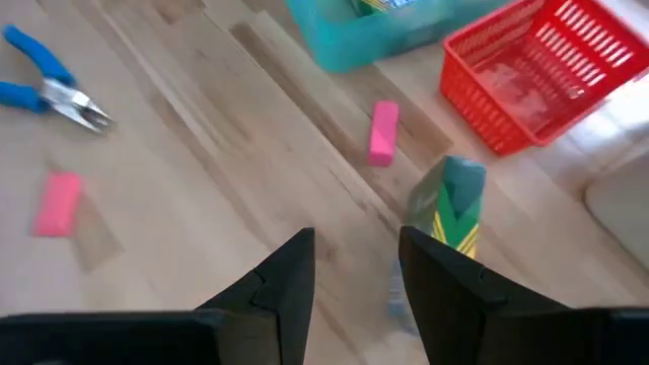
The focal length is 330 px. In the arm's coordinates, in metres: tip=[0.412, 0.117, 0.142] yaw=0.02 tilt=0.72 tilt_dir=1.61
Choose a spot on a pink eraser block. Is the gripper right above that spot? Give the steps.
Pink eraser block: pixel (59, 201)
Where the gripper would land: (346, 279)
Error right in the image ≈ -0.226 m
Error up in the image ≈ 0.057 m
Image right, in the arm's axes = (cos(yaw), sin(yaw)) = (cos(0.02), sin(0.02)) = (1.000, 0.020)
Image up, in the arm's axes = (-sin(yaw), cos(yaw)) = (-0.020, 1.000)
Move = error right × image right + error up × image up = -0.226 × (1.000, 0.020) + 0.057 × (-0.020, 1.000) = (-0.227, 0.052) m
New position = tip + move = (0.412, 0.117) + (-0.227, 0.052) = (0.185, 0.169) m
Distance to move = √((-0.227)² + 0.052²) = 0.233 m
Lined up (within 0.02 m)? 0.233 ≥ 0.02, so no
